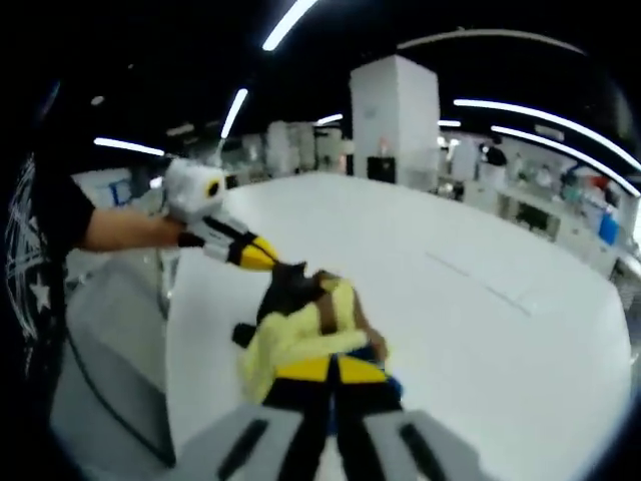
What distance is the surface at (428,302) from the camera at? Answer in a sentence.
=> The surface at (428,302) appears at a camera distance of 328 mm.
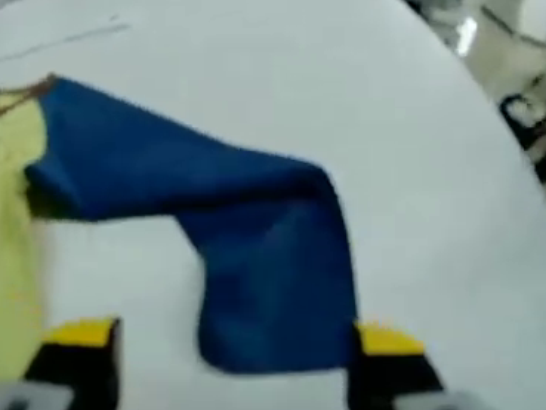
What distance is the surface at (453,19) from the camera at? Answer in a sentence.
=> The surface at (453,19) appears at a camera distance of 2236 mm.
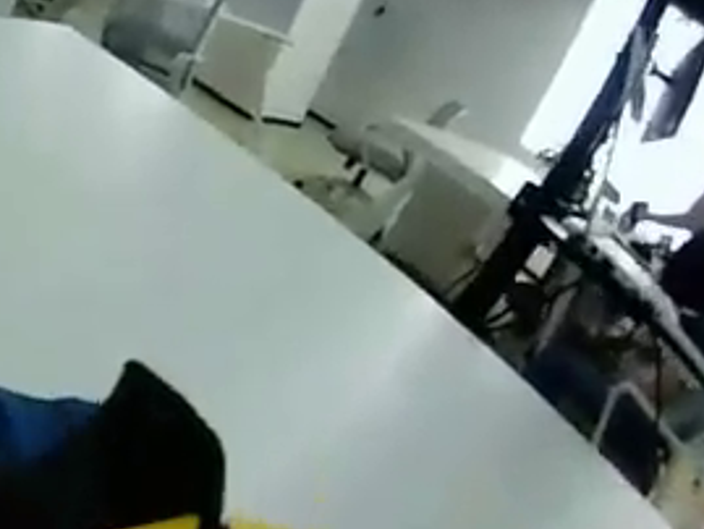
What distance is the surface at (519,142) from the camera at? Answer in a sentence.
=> The surface at (519,142) appears at a camera distance of 4566 mm.
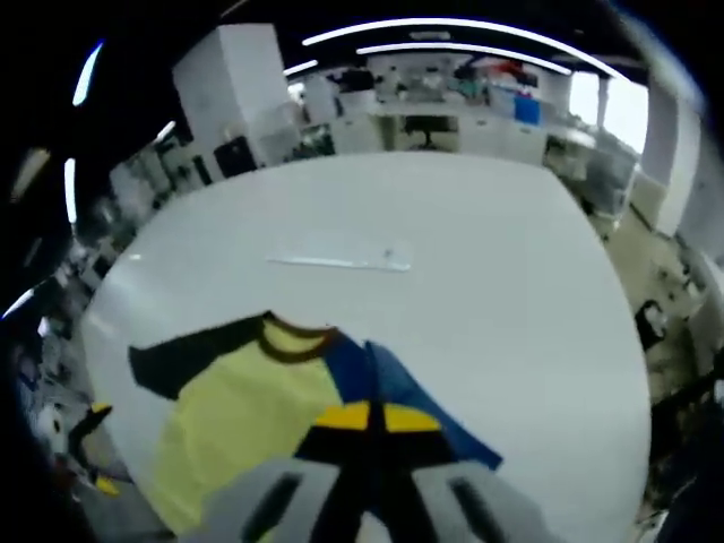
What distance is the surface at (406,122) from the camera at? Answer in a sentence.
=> The surface at (406,122) appears at a camera distance of 2432 mm.
